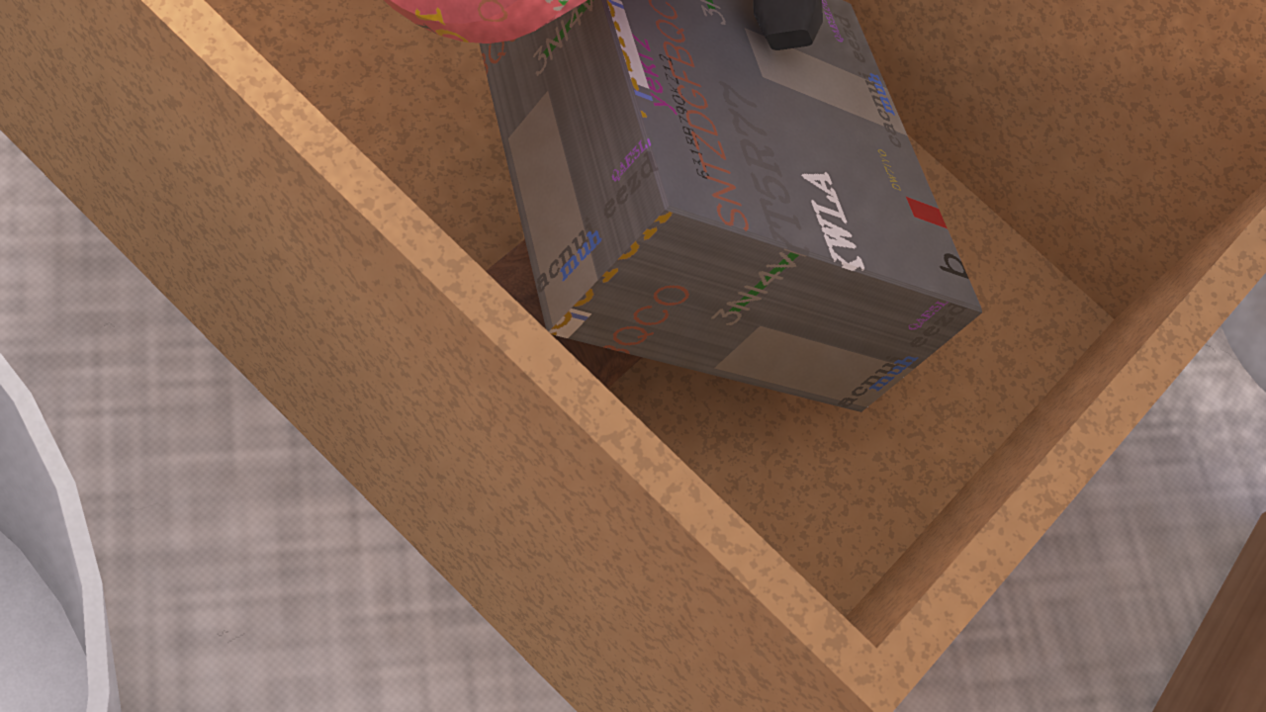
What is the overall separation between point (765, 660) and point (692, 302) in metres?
0.09

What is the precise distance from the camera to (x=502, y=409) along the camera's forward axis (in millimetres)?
296

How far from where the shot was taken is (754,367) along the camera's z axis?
1.223 ft

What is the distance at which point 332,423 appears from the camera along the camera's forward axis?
37.0cm

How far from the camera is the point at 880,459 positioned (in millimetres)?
421

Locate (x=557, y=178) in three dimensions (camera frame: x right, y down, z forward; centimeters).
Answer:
(-1.7, -3.9, 35.3)

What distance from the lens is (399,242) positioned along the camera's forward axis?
28.4cm

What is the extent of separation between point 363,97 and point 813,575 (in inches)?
6.86

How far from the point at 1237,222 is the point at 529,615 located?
18.1 cm

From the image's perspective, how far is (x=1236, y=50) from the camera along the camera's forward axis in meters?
0.37

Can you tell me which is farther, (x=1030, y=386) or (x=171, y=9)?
(x=1030, y=386)

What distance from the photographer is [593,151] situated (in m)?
0.34

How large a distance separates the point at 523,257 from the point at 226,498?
0.09m

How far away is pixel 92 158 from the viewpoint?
37.1 centimetres

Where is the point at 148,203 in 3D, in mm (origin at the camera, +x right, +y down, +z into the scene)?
(-109, -35, 363)

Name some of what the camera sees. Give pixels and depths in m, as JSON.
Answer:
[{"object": "box", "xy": [726, 197], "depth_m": 0.335}]

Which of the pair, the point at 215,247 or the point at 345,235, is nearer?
the point at 345,235
